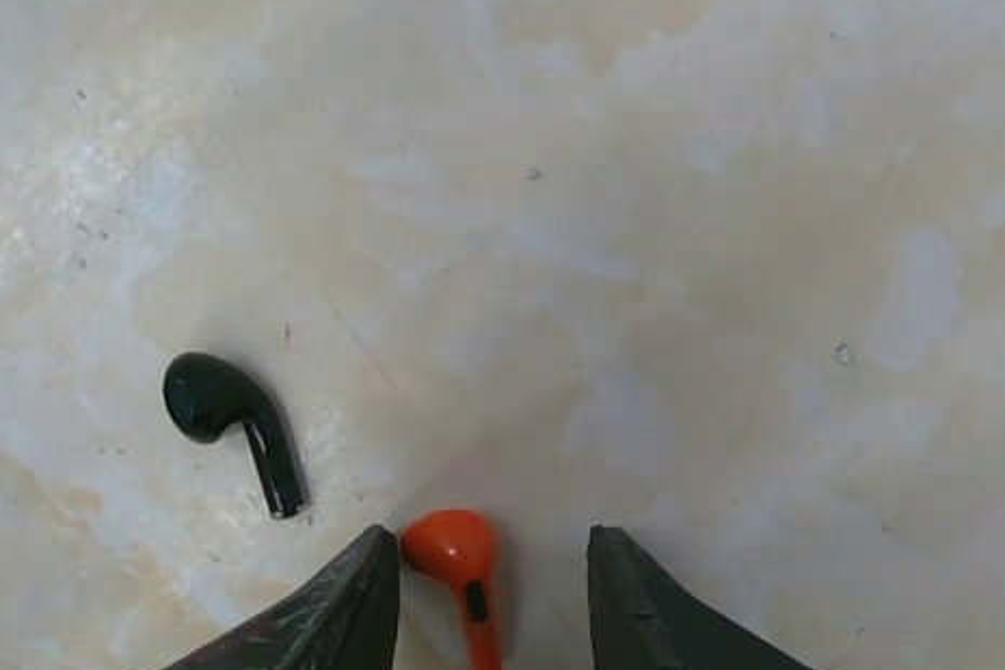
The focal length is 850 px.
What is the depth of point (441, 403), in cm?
15.0
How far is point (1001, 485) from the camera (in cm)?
15.4
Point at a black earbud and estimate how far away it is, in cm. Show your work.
Pixel: (208, 392)
Edges: (173, 363), (302, 485)
Apparent span = √((302 - 173)² + (485 - 363)²) = 178 px
Real span ≈ 3.0 cm
Distance = focal length × real span / apparent span = 850 × 3.0 / 178 = 14.3 cm
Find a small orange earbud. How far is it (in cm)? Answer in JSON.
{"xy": [448, 543], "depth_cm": 14.6}
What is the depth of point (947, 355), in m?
0.15
